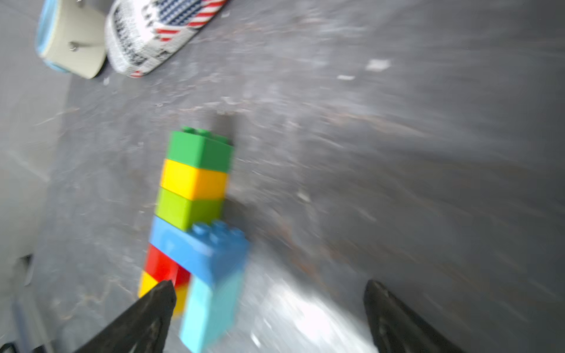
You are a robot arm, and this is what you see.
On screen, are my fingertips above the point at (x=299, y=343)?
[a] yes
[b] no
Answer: a
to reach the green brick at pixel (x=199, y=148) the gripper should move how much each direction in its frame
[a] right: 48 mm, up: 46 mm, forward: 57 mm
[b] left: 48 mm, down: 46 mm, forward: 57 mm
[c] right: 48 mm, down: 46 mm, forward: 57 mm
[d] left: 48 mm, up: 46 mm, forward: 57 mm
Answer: d
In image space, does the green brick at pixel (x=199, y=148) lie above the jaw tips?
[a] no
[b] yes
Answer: b
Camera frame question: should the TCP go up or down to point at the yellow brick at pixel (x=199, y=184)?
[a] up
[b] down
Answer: a
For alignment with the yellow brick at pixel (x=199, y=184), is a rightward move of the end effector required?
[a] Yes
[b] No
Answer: b
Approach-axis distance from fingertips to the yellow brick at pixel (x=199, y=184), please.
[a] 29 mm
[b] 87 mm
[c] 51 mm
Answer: c
